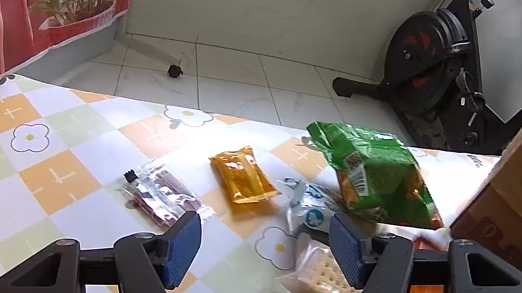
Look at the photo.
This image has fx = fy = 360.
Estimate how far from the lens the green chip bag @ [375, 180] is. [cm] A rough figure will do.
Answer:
29 cm
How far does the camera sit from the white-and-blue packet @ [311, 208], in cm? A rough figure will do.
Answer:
28 cm
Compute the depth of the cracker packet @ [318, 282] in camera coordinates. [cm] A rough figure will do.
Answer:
24 cm
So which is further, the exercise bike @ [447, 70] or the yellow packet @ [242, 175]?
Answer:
The exercise bike
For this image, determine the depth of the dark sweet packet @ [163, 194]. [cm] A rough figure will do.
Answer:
28 cm
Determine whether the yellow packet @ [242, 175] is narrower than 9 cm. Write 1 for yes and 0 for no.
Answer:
1
